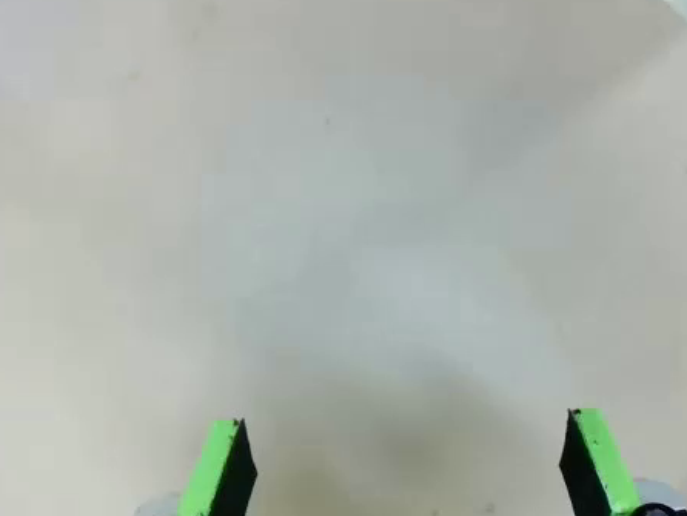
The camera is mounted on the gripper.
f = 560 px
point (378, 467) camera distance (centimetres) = 24.1
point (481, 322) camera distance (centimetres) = 25.3
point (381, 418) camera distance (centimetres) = 24.4
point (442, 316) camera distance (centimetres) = 25.2
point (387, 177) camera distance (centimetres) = 26.0
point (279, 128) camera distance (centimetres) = 26.0
